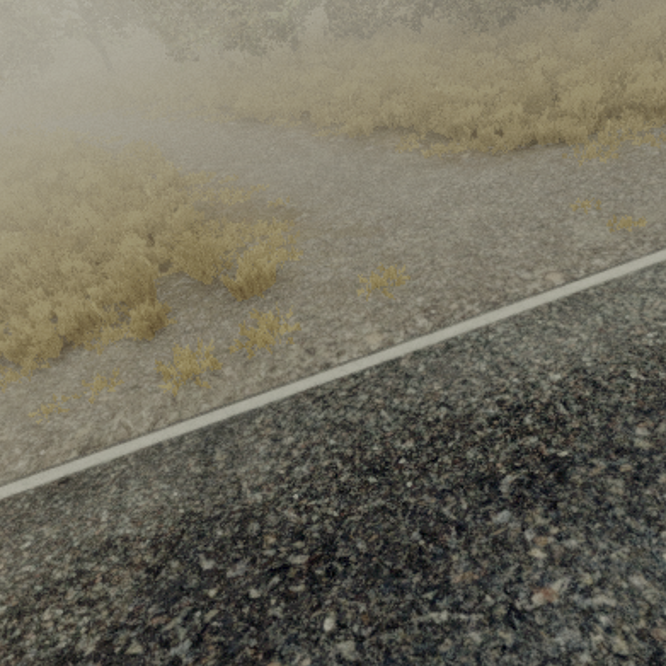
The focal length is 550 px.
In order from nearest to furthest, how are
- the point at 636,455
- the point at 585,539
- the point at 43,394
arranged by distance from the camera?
1. the point at 585,539
2. the point at 636,455
3. the point at 43,394

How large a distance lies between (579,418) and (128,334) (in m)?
4.90

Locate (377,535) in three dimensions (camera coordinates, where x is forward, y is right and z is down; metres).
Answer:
(3.42, 0.27, 1.25)

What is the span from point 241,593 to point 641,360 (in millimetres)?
3306

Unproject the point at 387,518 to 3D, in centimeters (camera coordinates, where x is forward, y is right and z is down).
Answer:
(351, 34, 117)

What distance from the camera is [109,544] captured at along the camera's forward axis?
3814 mm

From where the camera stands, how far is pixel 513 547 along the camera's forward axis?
10.4 feet

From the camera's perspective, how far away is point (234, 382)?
531cm

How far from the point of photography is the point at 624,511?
10.5 ft

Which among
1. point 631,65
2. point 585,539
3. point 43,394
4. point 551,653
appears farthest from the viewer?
point 631,65

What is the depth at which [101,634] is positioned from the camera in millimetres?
3267

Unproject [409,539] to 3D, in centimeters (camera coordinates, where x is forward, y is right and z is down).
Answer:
(336, 46, 124)

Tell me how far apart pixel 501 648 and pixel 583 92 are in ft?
28.8

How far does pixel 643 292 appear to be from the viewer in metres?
4.89

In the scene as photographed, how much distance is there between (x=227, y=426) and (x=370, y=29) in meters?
20.7

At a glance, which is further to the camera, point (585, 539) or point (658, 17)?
point (658, 17)

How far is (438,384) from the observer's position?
4.46 meters

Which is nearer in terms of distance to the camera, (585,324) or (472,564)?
(472,564)

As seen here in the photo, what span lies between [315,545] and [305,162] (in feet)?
29.2

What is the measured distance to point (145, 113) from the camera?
1903 centimetres

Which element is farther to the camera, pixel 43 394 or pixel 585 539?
pixel 43 394

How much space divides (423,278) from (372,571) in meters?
3.64

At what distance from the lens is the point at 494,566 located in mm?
3104
